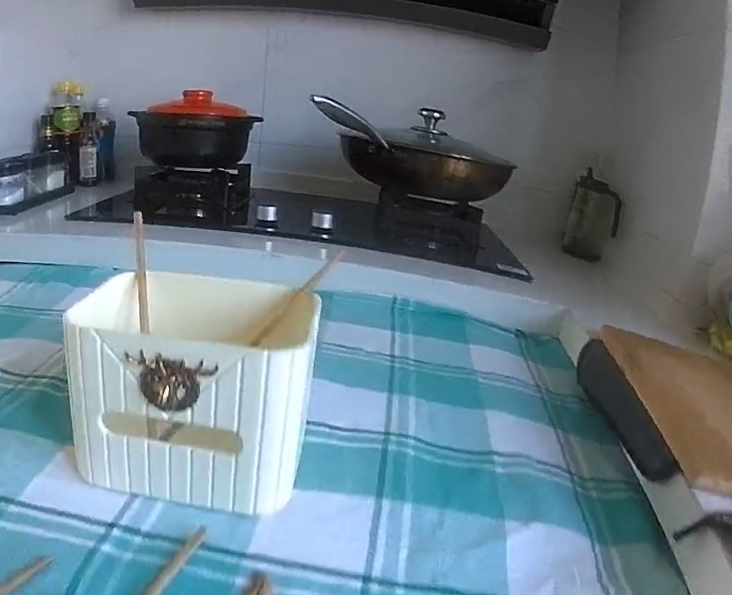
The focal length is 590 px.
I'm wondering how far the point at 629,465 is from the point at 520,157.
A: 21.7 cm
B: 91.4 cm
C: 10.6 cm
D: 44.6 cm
B
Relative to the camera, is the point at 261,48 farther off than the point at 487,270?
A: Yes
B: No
A
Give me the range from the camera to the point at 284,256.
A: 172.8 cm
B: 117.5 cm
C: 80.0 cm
C
